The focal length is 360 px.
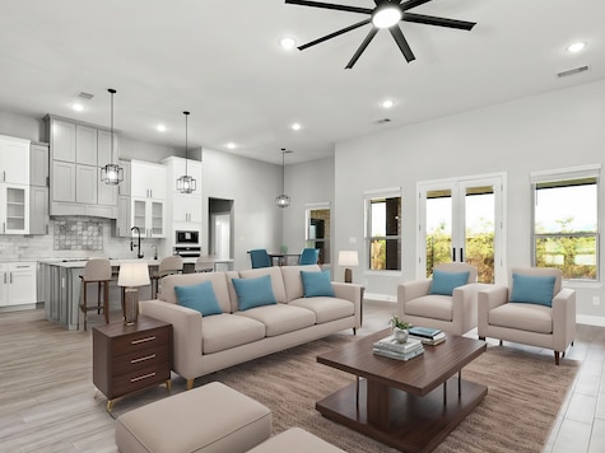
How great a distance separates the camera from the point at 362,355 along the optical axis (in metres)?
2.44

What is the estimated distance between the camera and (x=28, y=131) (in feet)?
21.4

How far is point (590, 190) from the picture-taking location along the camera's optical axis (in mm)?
5169

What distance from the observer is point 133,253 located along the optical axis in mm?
7773

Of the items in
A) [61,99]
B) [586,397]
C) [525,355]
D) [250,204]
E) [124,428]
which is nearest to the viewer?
[124,428]

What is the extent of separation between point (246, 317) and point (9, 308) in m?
4.98

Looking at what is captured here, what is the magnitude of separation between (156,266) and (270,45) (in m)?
3.67

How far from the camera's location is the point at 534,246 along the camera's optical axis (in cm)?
558

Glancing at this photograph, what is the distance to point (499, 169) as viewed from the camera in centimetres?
588

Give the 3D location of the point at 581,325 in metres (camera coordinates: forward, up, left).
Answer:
(5.00, -1.39, -3.88)

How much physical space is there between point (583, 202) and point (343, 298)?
379cm

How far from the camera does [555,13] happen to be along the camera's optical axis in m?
3.66

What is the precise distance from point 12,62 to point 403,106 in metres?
5.52

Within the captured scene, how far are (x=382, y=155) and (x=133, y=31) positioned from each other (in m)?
4.89

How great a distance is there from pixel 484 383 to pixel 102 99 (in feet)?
20.9

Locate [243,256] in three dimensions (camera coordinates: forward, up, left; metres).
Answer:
(9.34, -0.80, 1.54)

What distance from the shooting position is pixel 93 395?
2688 mm

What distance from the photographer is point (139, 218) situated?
7646 millimetres

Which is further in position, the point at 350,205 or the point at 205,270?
the point at 350,205

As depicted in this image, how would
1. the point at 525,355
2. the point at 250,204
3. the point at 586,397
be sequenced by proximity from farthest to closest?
the point at 250,204 > the point at 525,355 > the point at 586,397

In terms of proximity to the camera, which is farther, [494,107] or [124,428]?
[494,107]

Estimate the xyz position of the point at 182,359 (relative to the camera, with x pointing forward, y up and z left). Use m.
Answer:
(2.73, -1.04, 0.93)
